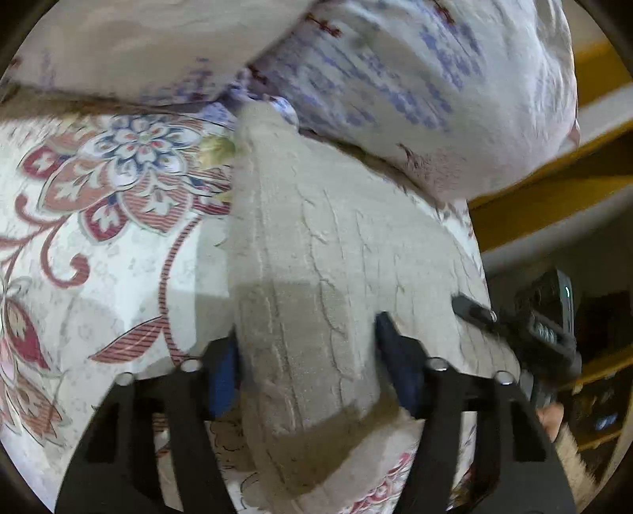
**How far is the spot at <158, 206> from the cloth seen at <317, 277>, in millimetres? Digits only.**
89

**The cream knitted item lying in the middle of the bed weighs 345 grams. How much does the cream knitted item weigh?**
345 grams

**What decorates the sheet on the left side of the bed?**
It has large flowers and curling leaves printed on it, mostly in red and blue.

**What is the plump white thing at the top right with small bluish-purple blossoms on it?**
It is a pillow in a floral pillowcase.

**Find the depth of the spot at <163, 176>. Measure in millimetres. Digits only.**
109

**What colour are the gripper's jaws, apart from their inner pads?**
Black

